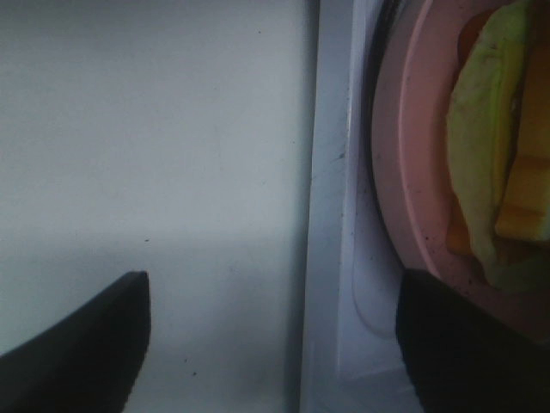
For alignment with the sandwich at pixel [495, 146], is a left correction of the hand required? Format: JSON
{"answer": false}
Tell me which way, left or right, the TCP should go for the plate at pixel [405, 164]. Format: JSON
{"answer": "right"}
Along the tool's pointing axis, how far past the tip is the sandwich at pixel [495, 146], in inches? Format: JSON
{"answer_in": 4.2}
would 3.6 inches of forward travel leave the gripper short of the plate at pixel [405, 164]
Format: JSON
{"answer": false}
